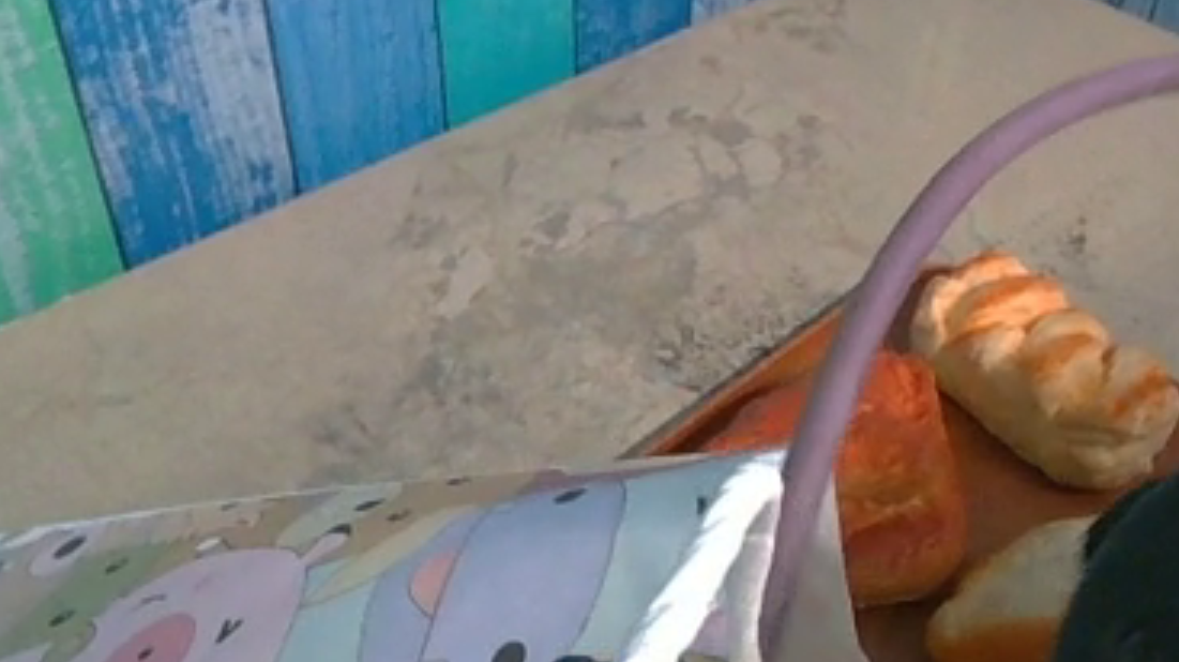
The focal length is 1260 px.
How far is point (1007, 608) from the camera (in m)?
0.399
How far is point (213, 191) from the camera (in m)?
0.615
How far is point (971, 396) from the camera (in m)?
0.507
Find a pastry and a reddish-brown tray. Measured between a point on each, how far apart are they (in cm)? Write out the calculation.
Pastry: pixel (1090, 409), depth ≈ 47.0 cm
Reddish-brown tray: pixel (1010, 499), depth ≈ 48.4 cm
Offset across the image ≈ 4.4 cm
Depth offset = 48.4 − 47.0 = 1.4 cm
Straight-line distance = √(offset across the image² + depth offset²) = √(4.4² + 1.4²) = 4.6 cm
